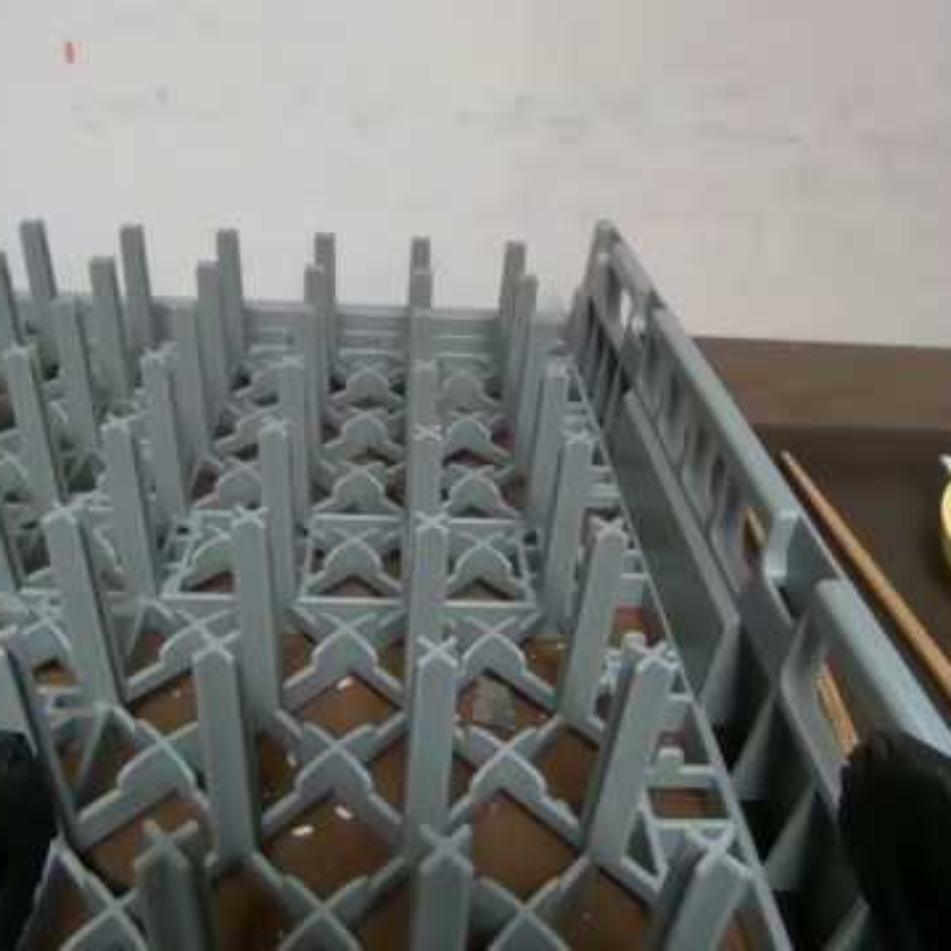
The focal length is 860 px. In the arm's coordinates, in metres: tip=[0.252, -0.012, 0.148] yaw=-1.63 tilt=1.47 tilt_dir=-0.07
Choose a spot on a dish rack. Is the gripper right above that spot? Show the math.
Dish rack: pixel (180, 532)
Spot straight below the gripper: below the image
Gap right in the image ≈ -0.100 m
Gap up in the image ≈ 0.238 m
Image right, in the arm's axes = (cos(yaw), sin(yaw)) = (cos(-1.63), sin(-1.63)) = (-0.059, -0.998)
Image up, in the arm's axes = (-sin(yaw), cos(yaw)) = (0.998, -0.059)
Move = gap right · image right + gap up · image up = -0.100 · (-0.059, -0.998) + 0.238 · (0.998, -0.059) = (0.243, 0.086) m
Goal = tip + move = (0.252, -0.012) + (0.243, 0.086) = (0.495, 0.074) m
Distance to move = √(0.243² + 0.086²) = 0.258 m
Lined up (within 0.02 m)? 0.258 ≥ 0.02, so no
